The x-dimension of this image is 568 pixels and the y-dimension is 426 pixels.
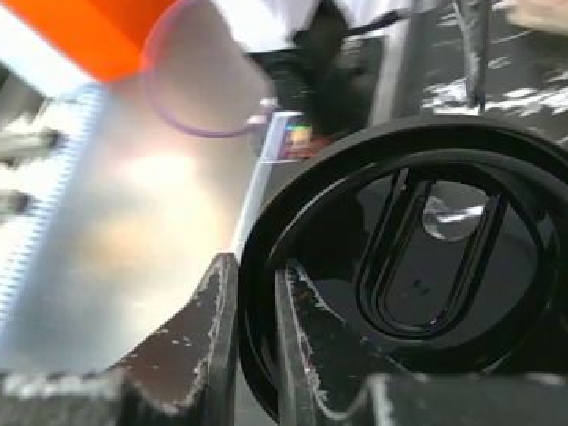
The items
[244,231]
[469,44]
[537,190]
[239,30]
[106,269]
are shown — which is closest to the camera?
[537,190]

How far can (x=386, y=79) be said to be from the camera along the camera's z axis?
62.2 cm

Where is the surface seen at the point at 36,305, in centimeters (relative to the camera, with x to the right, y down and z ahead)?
(-29.4, 11.0, 72.8)

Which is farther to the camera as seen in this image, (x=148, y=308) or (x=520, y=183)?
(x=148, y=308)

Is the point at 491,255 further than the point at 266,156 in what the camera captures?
No

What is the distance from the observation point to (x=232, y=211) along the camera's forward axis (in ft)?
2.10

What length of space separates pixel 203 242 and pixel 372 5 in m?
0.32

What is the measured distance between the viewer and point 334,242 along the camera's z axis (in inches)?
5.82

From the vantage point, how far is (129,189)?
0.74 metres

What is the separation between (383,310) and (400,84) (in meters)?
0.49

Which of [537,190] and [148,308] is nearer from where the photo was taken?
[537,190]

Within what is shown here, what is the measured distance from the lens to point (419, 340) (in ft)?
0.51

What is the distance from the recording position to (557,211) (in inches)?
5.27

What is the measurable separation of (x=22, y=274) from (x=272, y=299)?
0.72 m

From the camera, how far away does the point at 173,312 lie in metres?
0.60

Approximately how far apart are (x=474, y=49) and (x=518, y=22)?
0.42 meters

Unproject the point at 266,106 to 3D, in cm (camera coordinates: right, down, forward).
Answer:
(-2.0, -12.1, 69.2)

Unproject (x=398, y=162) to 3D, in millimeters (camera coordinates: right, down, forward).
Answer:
(25, -11, 137)

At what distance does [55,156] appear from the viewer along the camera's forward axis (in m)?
0.86

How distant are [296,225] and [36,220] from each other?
2.464 feet

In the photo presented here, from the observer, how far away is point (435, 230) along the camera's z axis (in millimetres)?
147

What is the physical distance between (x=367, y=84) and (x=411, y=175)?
1.626 ft

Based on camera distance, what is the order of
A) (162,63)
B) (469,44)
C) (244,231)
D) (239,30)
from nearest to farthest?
(469,44), (239,30), (244,231), (162,63)
